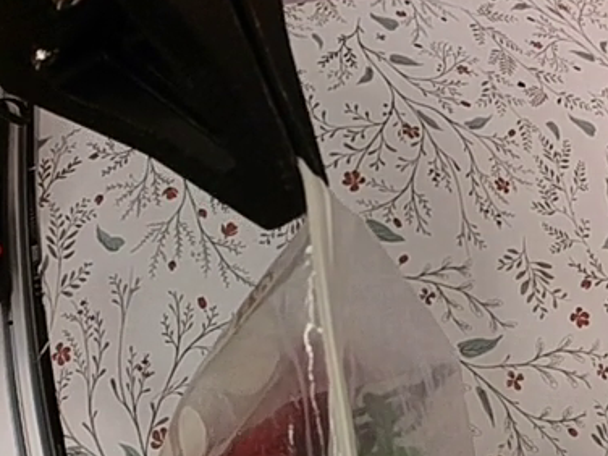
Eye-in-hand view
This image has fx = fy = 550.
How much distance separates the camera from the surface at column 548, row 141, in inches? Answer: About 18.5 in from the camera.
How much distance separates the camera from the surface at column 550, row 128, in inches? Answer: About 18.9 in from the camera.
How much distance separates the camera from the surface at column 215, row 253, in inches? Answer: About 15.4 in from the camera.
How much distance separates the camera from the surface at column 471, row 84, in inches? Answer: About 19.6 in from the camera.
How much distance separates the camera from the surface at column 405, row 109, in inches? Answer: About 18.7 in from the camera.
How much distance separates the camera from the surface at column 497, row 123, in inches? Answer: About 18.7 in from the camera.
